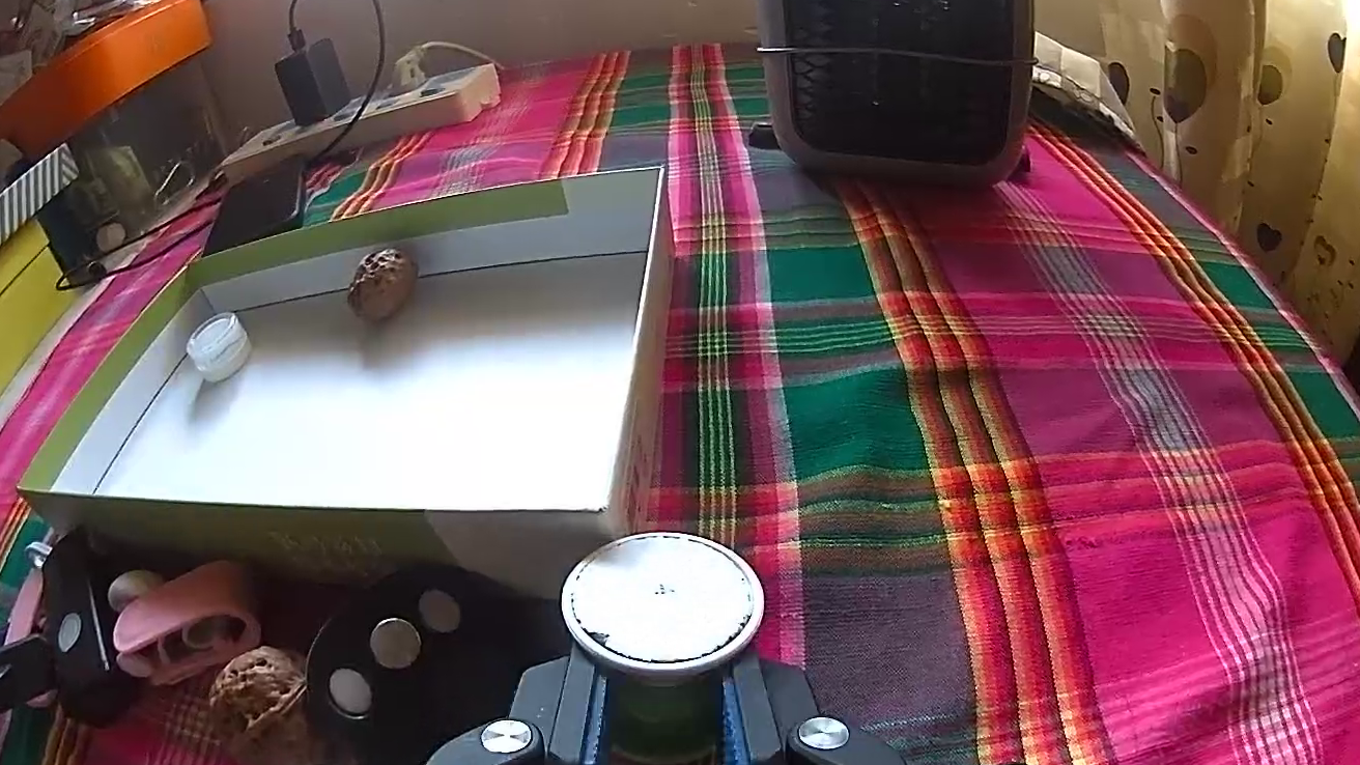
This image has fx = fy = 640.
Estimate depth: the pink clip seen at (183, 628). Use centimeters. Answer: Approximately 12.6 centimeters.
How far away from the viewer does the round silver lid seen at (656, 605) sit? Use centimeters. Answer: Approximately 10.4 centimeters.
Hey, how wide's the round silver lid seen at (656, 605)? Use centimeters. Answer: Approximately 3.4 centimeters.
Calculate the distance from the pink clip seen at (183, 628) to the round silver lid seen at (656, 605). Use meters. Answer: Approximately 0.124 meters.
